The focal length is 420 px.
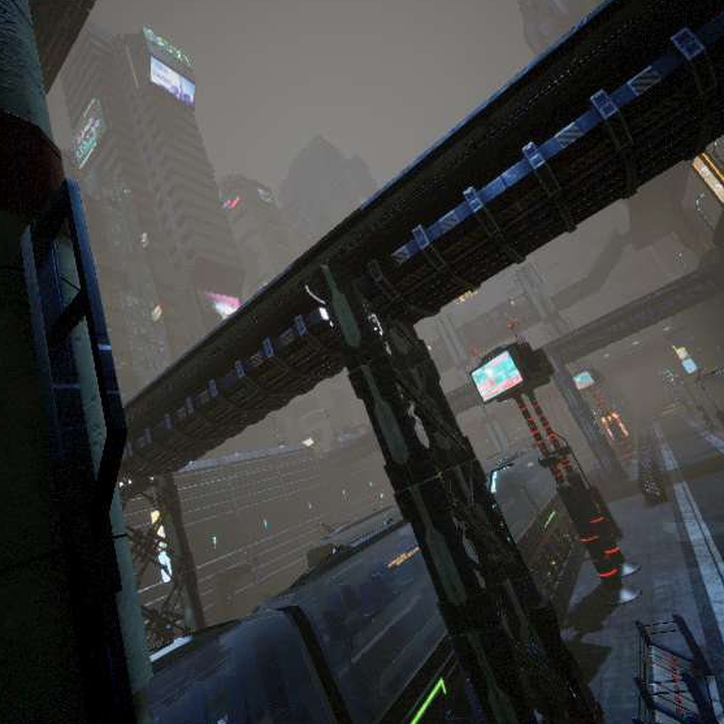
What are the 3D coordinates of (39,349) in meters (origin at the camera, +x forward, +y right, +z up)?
(2.79, -2.16, 0.09)

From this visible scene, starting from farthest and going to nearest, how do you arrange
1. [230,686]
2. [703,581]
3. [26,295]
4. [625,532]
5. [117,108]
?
[117,108], [625,532], [703,581], [230,686], [26,295]

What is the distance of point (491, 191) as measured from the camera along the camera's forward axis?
856 centimetres

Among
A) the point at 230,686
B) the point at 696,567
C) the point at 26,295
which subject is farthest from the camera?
the point at 696,567

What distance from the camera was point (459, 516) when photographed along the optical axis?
9.41 metres

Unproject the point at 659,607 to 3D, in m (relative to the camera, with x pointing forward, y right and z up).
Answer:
(12.86, 9.09, -7.49)

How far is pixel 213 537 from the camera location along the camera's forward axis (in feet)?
110

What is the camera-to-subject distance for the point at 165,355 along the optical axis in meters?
53.2

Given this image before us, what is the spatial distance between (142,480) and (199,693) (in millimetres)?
11700

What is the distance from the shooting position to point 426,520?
9129mm

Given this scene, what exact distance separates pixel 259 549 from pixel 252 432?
2221 cm

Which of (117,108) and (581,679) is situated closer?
(581,679)

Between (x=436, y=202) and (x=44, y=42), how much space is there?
20404 mm

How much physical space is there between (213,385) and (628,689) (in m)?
13.3

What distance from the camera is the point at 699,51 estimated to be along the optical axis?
6.65 meters

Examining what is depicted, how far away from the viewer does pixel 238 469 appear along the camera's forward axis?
38.9 metres

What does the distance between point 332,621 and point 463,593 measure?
330 cm

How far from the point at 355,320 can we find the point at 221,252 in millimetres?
60388

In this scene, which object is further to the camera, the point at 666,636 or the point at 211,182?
the point at 211,182

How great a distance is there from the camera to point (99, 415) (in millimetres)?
3092

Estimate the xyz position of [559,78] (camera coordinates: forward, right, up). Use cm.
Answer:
(775, 371, 535)

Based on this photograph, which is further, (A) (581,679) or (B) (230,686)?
(A) (581,679)

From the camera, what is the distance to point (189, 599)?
1749cm
